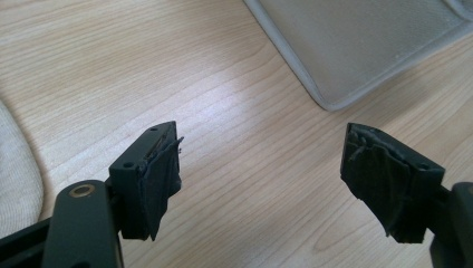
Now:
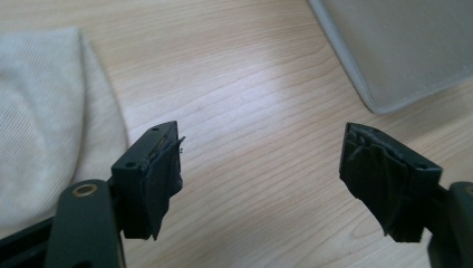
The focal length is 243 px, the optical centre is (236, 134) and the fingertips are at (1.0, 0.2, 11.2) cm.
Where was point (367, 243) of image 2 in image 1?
[331, 257]
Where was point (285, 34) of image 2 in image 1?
[220, 37]
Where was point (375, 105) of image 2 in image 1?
[325, 102]
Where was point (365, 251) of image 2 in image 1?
[329, 266]
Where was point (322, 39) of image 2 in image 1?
[261, 38]
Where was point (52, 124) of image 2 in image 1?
out of view
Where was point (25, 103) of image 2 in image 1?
out of view
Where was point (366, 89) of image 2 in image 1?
[314, 87]
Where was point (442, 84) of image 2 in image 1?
[381, 75]
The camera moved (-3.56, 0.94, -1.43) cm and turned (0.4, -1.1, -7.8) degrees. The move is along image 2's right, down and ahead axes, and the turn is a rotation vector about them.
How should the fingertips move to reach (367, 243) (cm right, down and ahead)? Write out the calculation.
Match in image 1: (331, 257)
Lens distortion: small
With the camera's turn undone = (331, 257) rotated by (-0.4, 1.1, 7.8) degrees = (319, 272)
Shift in x = 319 - 367 = -48 px
Pixels from centre = 319 - 236 = 83 px
Depth = (focal length * move right - pixels from centre * move ahead) / shift = (243 * (-3.56) - 83 * (-1.43)) / (-48) = (-865.08 - (-118.69)) / (-48) = -746.39 / (-48) = 15.5 cm
Right of the camera ~ 8.4 cm
Down from the camera ~ 7.1 cm
From the fingertips = (right, down, depth) - fingertips = (8.4, 7.1, 15.5) - (1.0, 0.2, 11.2) = (7.4, 6.9, 4.3) cm
Between the fingers? no
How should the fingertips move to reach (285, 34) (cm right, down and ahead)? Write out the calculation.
Match in image 1: (220, 37)
Lens distortion: small
With the camera's turn undone = (220, 37) rotated by (-0.4, 1.1, 7.8) degrees = (238, 38)
Shift in x = 238 - 285 = -47 px
Pixels from centre = 238 - 236 = 2 px
Depth = (focal length * move right - pixels from centre * move ahead) / shift = (243 * (-3.56) - 2 * (-1.43)) / (-47) = (-865.08 - (-2.86)) / (-47) = -862.22 / (-47) = 18.3 cm
Right of the camera = (x - centre x) * depth / focal length = (285 - 236) * 18.3 / 243 = 3.7 cm
Down from the camera = (y - centre y) * depth / focal length = (34 - 134) * 18.3 / 243 = -7.5 cm
From the fingertips = (right, down, depth) - fingertips = (3.7, -7.5, 18.3) - (1.0, 0.2, 11.2) = (2.7, -7.7, 7.1) cm
Between the fingers? no
